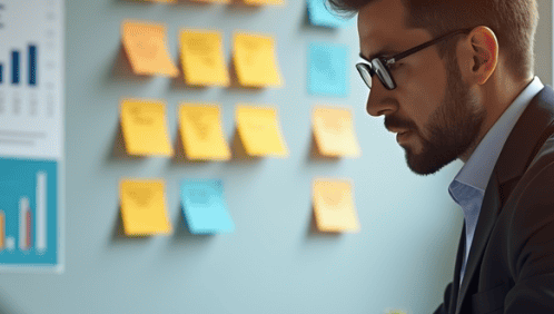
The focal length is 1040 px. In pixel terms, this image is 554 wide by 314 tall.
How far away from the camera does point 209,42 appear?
2663mm

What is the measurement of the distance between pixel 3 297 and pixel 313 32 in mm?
1070

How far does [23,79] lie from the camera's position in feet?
8.05

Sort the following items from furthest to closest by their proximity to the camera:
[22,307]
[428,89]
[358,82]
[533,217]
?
[358,82]
[22,307]
[428,89]
[533,217]

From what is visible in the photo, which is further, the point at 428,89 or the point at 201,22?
the point at 201,22

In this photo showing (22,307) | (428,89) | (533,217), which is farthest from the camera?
(22,307)

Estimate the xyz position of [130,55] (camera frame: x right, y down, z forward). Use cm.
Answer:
(-36, -25, 255)

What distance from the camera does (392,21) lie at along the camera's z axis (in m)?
1.44

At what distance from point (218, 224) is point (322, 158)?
0.36m

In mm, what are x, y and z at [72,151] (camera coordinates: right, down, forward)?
(-487, -12, 2492)

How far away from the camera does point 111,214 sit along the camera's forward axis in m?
2.52

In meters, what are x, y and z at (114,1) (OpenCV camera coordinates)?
(-0.40, -0.38, 2.57)

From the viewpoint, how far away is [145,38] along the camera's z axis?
2.58 meters

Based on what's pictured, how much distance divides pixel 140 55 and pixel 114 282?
21.9 inches

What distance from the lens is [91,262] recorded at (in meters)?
2.49

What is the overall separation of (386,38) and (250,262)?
1.32m

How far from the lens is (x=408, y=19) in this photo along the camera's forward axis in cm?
143

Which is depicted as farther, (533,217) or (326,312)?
(326,312)

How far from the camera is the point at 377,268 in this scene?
2837 mm

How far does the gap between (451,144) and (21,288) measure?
132cm

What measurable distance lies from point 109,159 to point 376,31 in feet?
3.98

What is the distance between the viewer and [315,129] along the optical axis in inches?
109

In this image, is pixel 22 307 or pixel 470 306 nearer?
pixel 470 306
